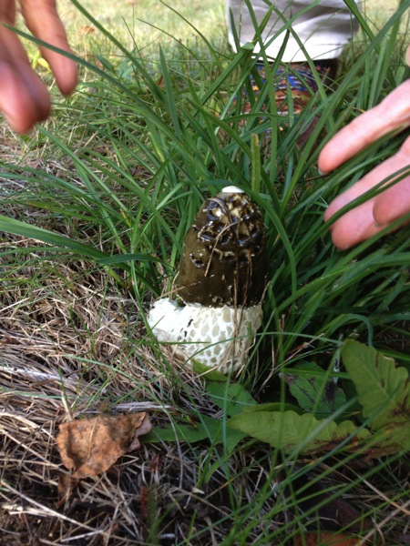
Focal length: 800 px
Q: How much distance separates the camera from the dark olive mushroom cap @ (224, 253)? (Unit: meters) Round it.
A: 0.41 m
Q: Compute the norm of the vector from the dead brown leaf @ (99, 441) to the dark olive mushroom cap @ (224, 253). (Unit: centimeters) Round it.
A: 11 cm
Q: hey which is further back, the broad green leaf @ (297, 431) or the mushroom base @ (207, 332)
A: the mushroom base
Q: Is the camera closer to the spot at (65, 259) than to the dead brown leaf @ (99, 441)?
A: no
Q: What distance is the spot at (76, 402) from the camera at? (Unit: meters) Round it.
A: 0.41 m
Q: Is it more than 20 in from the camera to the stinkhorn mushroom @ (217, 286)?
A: no
